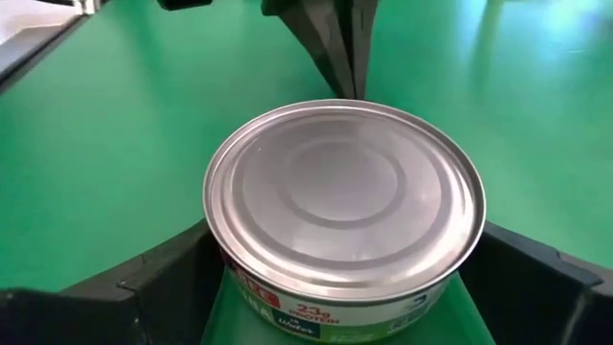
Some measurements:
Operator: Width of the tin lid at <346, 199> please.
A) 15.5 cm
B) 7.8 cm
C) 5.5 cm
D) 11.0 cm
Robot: B
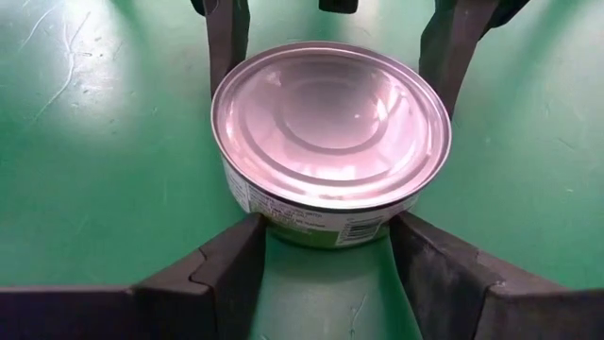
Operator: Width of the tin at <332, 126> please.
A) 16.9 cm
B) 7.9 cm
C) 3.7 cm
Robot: B
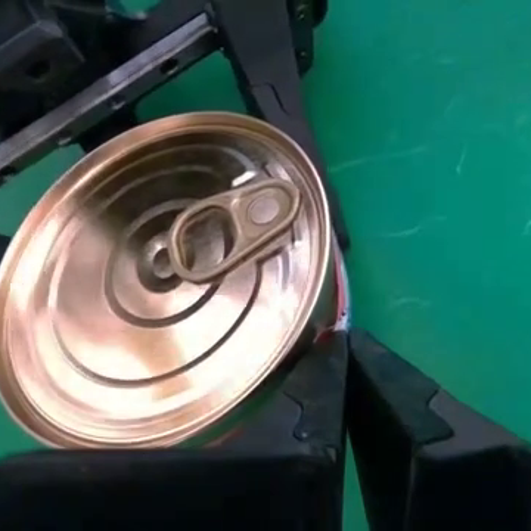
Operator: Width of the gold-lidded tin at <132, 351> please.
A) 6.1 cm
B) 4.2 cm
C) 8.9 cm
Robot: C
